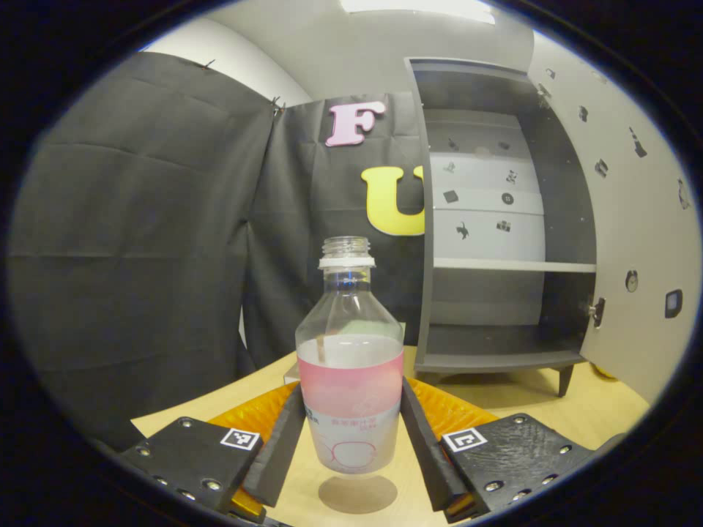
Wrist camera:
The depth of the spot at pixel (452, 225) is 64.2 cm.
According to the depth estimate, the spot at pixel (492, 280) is 58.3 cm from the camera.
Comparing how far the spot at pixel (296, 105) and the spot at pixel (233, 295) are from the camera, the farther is the spot at pixel (296, 105).
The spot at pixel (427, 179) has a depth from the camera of 37.7 cm.
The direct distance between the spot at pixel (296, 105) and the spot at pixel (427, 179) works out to 119.9 cm.
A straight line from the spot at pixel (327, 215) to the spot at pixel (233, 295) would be 55.5 cm long.
